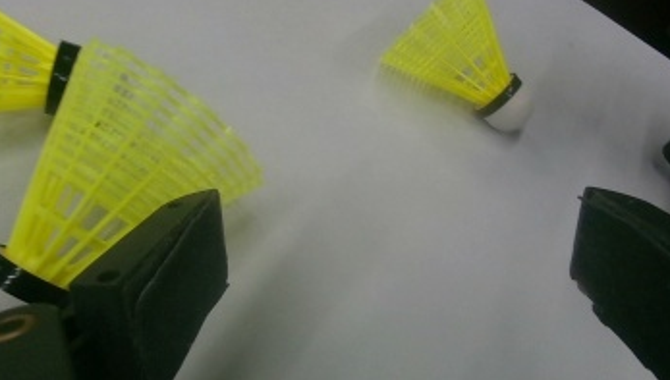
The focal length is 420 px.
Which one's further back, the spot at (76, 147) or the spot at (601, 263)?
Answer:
The spot at (76, 147)
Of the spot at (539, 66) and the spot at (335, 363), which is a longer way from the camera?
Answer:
The spot at (539, 66)
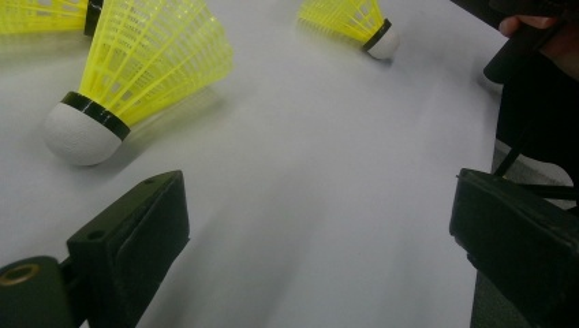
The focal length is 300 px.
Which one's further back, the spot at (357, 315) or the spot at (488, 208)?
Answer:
The spot at (357, 315)
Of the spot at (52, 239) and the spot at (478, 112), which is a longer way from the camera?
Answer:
The spot at (478, 112)
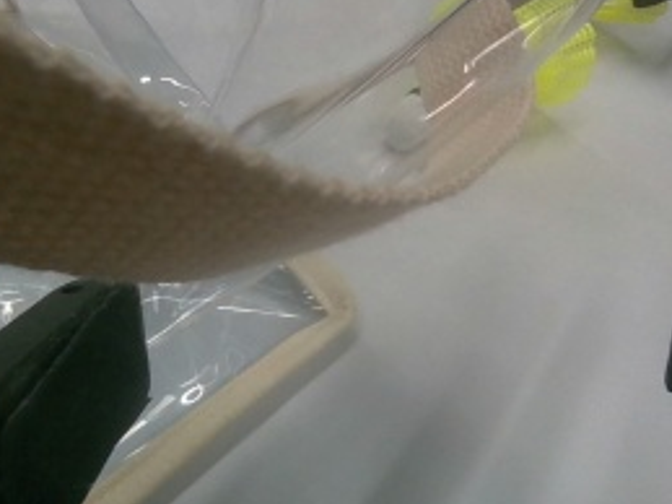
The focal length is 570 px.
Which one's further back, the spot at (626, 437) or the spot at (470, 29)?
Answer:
The spot at (626, 437)
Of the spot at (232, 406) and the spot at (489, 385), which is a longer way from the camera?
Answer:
The spot at (489, 385)
